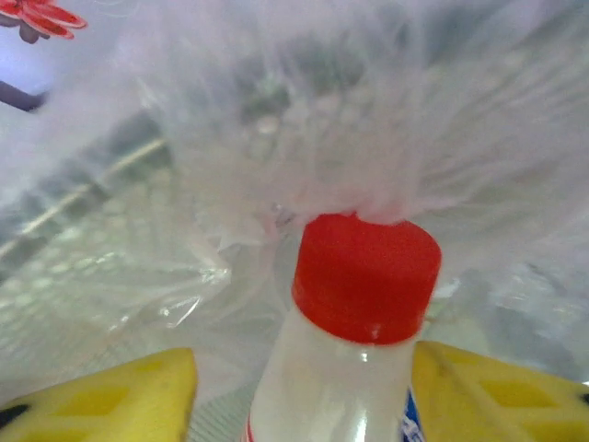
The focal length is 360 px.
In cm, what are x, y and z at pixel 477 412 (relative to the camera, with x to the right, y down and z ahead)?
(3.1, 3.2, 6.0)

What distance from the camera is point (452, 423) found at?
0.070m

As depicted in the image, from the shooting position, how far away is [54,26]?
360 mm

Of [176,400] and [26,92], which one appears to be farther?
[26,92]

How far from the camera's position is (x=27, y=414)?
62mm

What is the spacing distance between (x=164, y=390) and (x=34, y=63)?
0.477m

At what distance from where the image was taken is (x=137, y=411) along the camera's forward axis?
0.208 ft

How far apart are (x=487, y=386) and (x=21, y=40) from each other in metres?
0.496

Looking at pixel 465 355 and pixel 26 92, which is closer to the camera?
pixel 465 355

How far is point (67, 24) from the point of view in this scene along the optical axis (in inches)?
14.22

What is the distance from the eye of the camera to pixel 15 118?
0.403 metres

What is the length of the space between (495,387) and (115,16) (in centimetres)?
43.9

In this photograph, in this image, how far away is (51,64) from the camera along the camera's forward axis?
1.342 ft

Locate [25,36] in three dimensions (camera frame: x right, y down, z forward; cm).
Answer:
(-28.1, -19.1, 36.7)

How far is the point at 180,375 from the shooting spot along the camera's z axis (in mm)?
83

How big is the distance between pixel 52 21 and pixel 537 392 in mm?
470

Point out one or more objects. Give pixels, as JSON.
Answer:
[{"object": "red-capped bottle", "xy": [366, 276]}]
